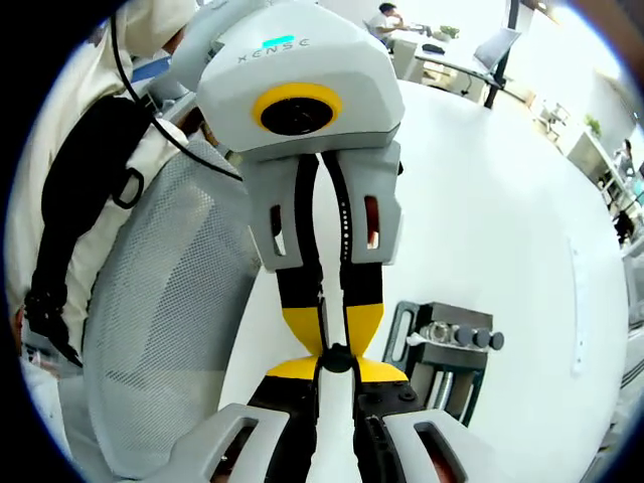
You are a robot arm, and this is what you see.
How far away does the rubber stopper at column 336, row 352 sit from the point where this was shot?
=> About 11.9 centimetres
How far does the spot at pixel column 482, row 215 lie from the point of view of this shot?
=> About 27.5 centimetres
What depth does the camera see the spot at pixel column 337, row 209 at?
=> About 29.1 centimetres
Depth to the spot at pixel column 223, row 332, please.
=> About 26.1 centimetres
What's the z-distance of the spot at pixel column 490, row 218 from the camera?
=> About 27.3 centimetres
